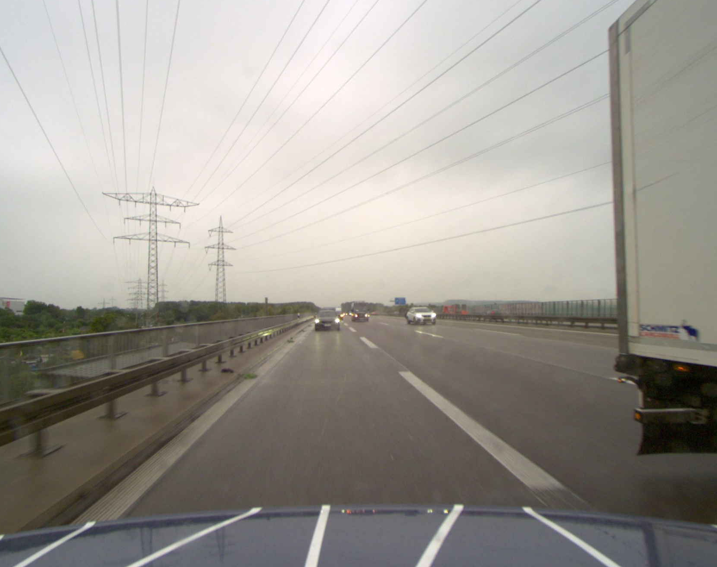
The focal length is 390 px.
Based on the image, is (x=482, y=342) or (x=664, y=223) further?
(x=482, y=342)

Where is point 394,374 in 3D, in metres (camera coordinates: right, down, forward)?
(0.86, 2.37, 10.09)

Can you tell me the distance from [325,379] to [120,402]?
5.01m

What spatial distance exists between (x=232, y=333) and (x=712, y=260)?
14575 millimetres

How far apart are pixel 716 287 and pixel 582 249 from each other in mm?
1371

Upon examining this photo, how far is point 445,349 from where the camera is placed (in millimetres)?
16046

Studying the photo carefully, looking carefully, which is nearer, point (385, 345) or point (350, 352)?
point (350, 352)

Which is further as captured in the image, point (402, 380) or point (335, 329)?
point (335, 329)

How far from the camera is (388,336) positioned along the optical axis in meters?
23.5

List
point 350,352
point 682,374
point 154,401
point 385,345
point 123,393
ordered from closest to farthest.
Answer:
1. point 682,374
2. point 123,393
3. point 154,401
4. point 350,352
5. point 385,345

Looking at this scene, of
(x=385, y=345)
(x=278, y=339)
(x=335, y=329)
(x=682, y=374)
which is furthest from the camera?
(x=335, y=329)

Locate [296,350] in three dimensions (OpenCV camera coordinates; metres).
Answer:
(-2.56, 2.69, 15.24)

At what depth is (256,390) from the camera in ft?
25.8

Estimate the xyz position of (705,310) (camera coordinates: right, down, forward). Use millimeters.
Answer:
(2274, 191, 2807)

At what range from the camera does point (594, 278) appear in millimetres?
3856

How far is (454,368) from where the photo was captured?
11119mm

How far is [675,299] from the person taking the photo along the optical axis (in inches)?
120

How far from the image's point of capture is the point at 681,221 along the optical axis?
300 centimetres

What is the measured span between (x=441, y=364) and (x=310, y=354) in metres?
4.88

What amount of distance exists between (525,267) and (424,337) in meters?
17.3

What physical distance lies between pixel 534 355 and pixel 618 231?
75.6 inches

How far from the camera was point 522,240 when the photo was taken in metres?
5.25

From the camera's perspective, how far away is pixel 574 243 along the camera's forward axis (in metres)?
4.17
